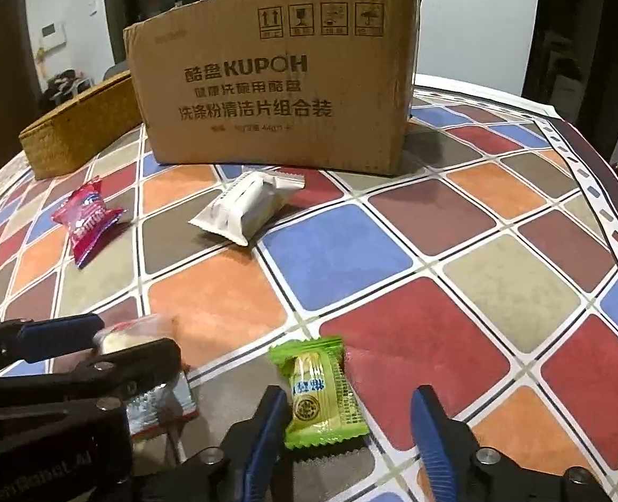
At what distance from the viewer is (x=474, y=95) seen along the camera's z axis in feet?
1.506

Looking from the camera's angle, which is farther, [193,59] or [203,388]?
[193,59]

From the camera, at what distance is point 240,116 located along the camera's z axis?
0.241 meters

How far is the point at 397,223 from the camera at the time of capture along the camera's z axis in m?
0.199

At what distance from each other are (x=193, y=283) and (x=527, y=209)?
0.234 metres

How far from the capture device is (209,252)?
0.194m

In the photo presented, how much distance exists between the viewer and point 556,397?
0.341ft

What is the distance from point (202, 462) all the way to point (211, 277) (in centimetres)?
11.9

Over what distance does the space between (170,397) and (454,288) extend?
0.147 m

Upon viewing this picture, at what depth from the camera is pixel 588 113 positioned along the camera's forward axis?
2.072 metres

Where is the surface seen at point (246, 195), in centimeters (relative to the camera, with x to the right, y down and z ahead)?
(-3.7, -3.3, 19.0)

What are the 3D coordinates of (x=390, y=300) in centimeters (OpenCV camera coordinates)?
(4.0, 2.4, 15.5)

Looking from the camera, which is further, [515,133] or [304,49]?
[515,133]

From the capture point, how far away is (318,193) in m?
0.231

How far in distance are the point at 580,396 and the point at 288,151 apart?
25.1 cm

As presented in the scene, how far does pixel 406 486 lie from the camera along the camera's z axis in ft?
0.296

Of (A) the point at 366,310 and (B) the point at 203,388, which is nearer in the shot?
(B) the point at 203,388

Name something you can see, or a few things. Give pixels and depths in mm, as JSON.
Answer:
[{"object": "checked colourful cloth", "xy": [414, 343], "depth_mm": 135}, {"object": "green snack packet", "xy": [320, 391], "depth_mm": 111}]
